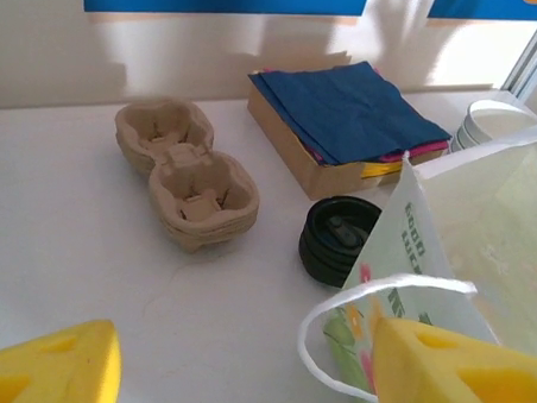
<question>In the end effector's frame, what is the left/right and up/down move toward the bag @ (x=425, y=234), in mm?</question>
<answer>right by 86 millimeters, down by 51 millimeters</answer>
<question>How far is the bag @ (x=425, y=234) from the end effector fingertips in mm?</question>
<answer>153 millimeters</answer>
